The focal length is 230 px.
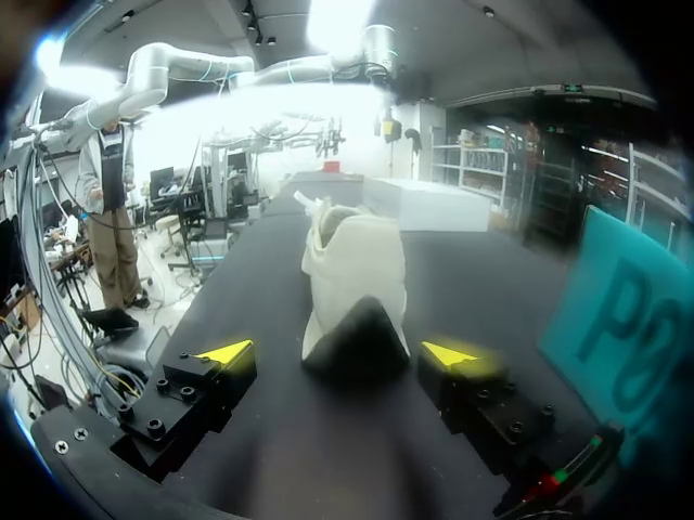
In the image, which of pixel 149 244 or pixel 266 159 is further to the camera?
pixel 266 159

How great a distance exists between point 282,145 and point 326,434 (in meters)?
3.70

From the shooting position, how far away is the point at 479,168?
3136mm

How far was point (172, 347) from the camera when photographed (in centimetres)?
17.7

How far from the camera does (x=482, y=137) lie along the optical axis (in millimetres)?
3235

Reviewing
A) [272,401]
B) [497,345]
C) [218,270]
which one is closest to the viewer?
[272,401]

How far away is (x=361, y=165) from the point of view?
4.46 meters

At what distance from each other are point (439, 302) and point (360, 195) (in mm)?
855

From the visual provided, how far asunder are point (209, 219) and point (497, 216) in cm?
363.6

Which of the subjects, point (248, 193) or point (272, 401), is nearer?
point (272, 401)

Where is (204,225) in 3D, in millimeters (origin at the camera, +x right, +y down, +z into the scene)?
(-1259, -343, 1848)

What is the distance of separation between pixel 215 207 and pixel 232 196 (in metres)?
1.68

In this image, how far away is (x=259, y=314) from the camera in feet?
0.78

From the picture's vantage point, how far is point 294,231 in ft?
1.70

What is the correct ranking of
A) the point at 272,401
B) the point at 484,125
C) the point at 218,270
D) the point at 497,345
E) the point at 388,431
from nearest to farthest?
the point at 388,431
the point at 272,401
the point at 497,345
the point at 218,270
the point at 484,125

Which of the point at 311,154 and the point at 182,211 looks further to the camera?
the point at 311,154

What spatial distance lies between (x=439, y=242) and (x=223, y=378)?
1.580 ft

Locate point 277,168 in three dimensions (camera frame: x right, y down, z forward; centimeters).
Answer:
(-118.6, -178.4, 396.2)

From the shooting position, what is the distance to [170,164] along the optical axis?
11.723 feet

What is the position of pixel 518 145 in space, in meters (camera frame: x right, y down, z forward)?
(2.722, -1.780, 2.329)

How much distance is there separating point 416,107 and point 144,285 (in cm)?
589.8

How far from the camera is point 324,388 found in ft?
0.51

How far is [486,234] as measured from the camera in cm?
54.2
